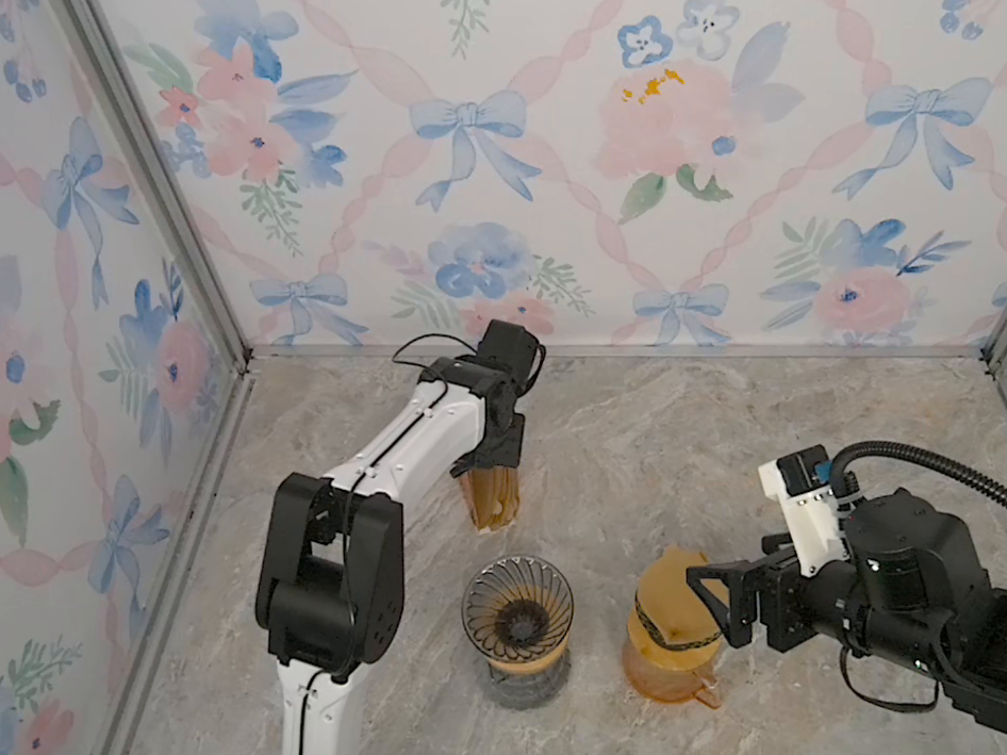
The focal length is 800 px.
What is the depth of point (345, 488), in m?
0.582
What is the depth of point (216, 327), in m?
1.201
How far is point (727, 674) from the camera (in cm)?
91.6
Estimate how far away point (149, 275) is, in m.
1.045
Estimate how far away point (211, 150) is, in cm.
101.7
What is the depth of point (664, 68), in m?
0.958
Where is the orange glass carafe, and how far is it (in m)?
(676, 685), 0.900 m
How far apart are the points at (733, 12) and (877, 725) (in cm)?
81.8
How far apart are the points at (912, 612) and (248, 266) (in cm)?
102.0
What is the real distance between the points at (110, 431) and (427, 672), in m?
0.459
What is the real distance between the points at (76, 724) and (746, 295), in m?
1.028
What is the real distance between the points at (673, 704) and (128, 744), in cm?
60.7
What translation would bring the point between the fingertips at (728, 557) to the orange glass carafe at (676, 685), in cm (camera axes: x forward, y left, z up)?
20.5, 1.9, -17.6
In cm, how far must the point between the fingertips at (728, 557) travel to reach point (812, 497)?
13.2
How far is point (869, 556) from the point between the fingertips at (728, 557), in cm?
20.5
